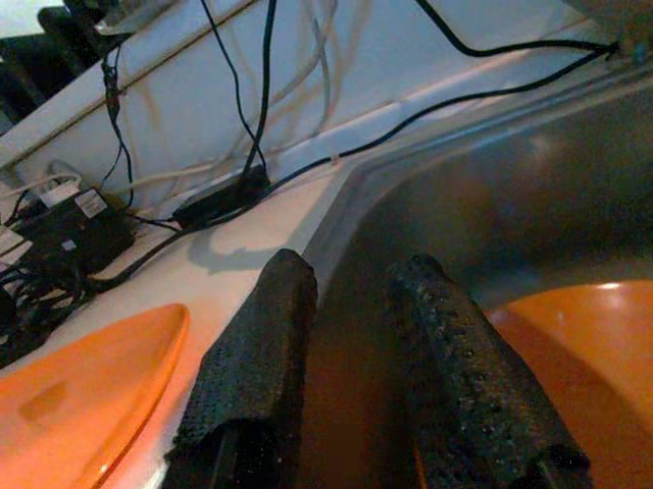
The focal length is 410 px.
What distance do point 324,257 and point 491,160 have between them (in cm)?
17.8

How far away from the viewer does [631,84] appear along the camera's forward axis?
30.7 cm

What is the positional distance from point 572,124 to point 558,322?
0.16m

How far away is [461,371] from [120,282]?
523 mm

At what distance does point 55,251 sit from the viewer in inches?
23.87

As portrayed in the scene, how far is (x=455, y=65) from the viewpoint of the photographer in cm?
41.8

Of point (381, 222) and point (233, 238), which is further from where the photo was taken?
point (233, 238)

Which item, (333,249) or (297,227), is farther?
(297,227)

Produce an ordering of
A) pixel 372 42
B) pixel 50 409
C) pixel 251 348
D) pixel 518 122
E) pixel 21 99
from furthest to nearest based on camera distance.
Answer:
pixel 21 99 → pixel 372 42 → pixel 518 122 → pixel 50 409 → pixel 251 348

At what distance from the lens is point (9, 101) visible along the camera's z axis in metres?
0.69

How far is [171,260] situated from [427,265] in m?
0.45

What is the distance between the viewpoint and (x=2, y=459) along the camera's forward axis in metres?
0.26

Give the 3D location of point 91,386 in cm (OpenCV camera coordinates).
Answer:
(-16.3, 10.2, 28.3)

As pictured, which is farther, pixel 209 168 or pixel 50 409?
pixel 209 168

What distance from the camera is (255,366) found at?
0.06 meters

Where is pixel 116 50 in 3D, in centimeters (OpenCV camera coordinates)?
(-26.0, -24.0, 50.7)

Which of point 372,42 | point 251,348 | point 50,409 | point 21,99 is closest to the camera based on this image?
point 251,348

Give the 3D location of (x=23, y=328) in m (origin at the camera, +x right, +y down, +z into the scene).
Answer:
(-0.333, 0.097, 0.448)

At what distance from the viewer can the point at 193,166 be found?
0.58 metres

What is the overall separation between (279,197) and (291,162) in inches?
2.35

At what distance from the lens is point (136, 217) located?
0.62 m

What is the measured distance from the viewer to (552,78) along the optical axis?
0.38 metres

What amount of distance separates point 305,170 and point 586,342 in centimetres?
34.3
